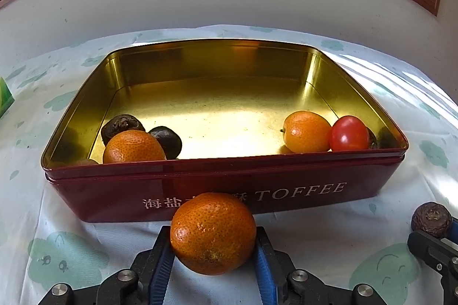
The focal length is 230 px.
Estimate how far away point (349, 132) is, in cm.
12.4
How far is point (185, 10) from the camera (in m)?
0.474
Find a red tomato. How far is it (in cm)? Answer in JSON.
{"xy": [349, 134], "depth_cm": 12.4}
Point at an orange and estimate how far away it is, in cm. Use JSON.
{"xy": [213, 227], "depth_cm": 9.4}
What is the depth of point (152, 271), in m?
0.080
